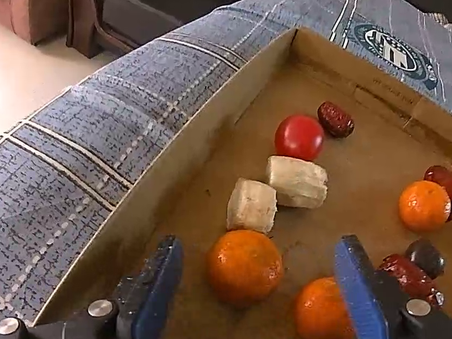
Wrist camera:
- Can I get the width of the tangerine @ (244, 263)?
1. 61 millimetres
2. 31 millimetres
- 2
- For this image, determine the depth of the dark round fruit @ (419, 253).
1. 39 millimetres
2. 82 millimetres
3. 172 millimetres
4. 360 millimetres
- 3
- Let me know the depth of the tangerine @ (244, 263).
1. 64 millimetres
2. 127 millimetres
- 2
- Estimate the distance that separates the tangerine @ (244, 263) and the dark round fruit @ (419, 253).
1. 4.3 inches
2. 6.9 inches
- 1
